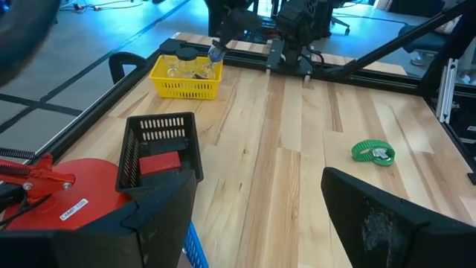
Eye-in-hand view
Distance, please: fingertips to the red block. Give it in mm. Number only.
310

